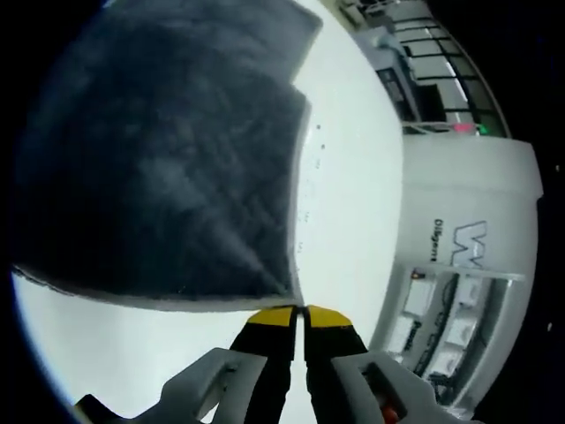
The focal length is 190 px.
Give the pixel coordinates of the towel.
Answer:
[159, 159]

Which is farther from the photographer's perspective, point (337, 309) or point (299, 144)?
point (337, 309)

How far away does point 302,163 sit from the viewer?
0.817 ft

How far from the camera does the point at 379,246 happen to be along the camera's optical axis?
516 millimetres

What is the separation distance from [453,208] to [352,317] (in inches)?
86.50

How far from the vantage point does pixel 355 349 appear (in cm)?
6.4

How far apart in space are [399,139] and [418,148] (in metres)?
1.765

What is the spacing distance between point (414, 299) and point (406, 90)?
2.293 m

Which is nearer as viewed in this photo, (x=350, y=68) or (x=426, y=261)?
(x=350, y=68)

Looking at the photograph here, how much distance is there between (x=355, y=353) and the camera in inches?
2.41

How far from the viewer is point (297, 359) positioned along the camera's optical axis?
11.07 inches

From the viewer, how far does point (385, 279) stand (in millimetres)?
625

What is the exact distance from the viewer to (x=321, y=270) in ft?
0.998

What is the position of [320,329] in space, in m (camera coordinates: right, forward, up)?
(0.013, 0.083, -0.055)

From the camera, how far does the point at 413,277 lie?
1644mm

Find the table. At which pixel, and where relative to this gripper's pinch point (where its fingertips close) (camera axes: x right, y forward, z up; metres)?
[353, 177], offset (0.110, 0.234, 0.144)

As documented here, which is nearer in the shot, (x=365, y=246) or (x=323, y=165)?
(x=323, y=165)

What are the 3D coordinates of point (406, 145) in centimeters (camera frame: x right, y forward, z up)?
(150.9, 203.6, 100.8)

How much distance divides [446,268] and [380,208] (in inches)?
55.21
